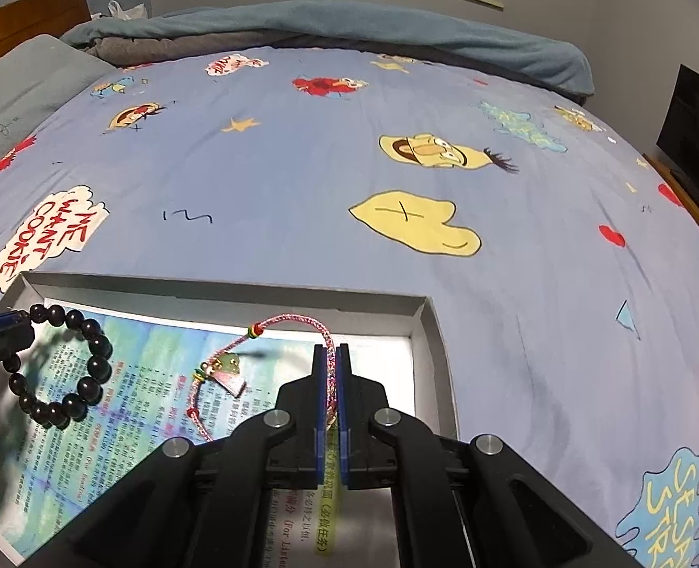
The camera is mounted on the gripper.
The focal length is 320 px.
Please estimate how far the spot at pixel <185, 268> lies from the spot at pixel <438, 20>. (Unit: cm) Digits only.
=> 95.9
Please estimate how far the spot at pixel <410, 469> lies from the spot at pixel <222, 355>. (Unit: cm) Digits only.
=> 12.6
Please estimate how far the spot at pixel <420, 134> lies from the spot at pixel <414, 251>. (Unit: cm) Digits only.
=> 21.2
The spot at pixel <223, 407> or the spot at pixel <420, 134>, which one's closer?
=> spot at pixel <223, 407>
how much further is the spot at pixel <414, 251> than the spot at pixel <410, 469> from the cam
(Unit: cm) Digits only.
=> 15.5
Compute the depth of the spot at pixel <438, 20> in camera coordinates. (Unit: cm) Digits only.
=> 67.0
